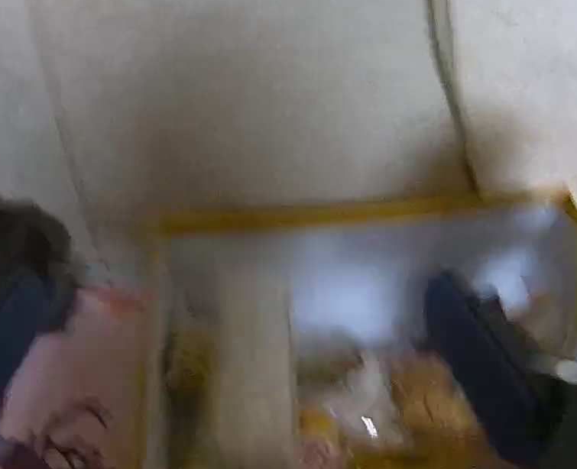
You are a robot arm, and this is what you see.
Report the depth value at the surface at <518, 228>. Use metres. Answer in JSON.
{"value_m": 0.348}
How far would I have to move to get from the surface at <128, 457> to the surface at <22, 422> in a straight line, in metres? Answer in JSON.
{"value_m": 0.089}
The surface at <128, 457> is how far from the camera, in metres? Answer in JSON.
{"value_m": 0.299}
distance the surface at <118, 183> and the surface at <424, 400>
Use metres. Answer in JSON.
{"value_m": 0.281}
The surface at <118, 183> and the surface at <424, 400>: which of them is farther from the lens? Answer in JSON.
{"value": "surface at <118, 183>"}
